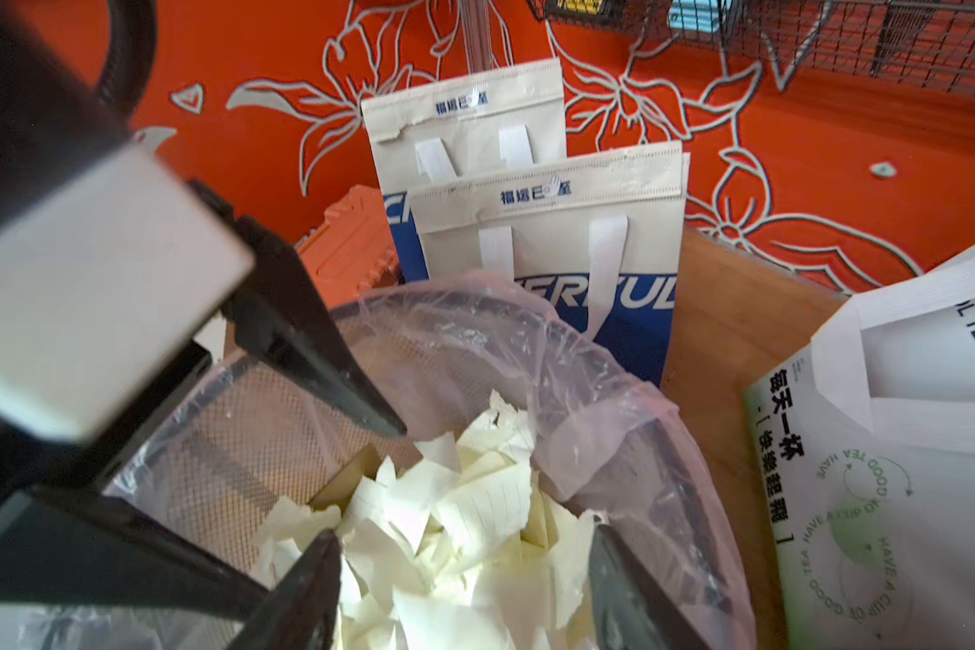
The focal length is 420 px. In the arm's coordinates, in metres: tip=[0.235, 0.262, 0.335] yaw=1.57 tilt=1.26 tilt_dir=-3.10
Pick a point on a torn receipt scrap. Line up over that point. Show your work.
Torn receipt scrap: pixel (426, 520)
Where the gripper would land: (509, 648)
Gap right in the image ≈ -0.049 m
Gap up in the image ≈ 0.067 m
Image right, in the arm's axes = (cos(yaw), sin(yaw)) = (cos(1.57), sin(1.57)) = (0.001, 1.000)
Image up, in the arm's axes = (-sin(yaw), cos(yaw)) = (-1.000, 0.001)
Move = gap right · image right + gap up · image up = -0.049 · (0.001, 1.000) + 0.067 · (-1.000, 0.001) = (-0.067, -0.049) m
New position = tip + move = (0.235, 0.262) + (-0.067, -0.049) = (0.168, 0.213) m
Distance to move = √((-0.067)² + (-0.049)²) = 0.083 m
Lined up before the move (within 0.02 m)? 0.083 ≥ 0.02, so no
